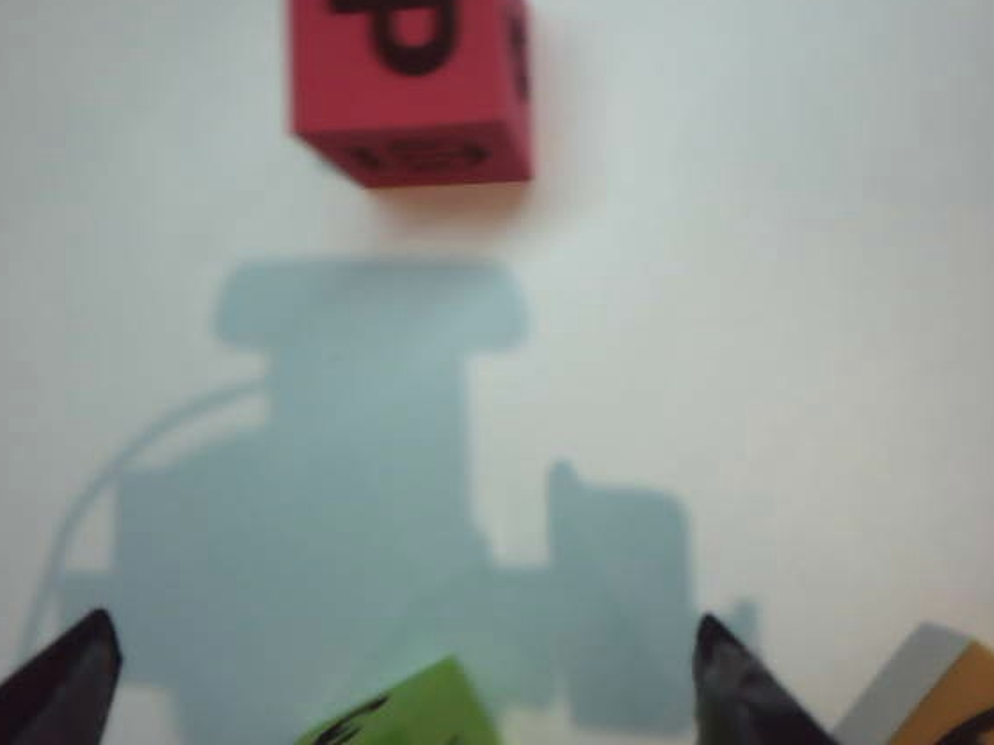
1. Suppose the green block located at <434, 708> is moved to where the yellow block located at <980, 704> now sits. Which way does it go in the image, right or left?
right
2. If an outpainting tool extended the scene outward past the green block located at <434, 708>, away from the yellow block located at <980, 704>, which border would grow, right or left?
left
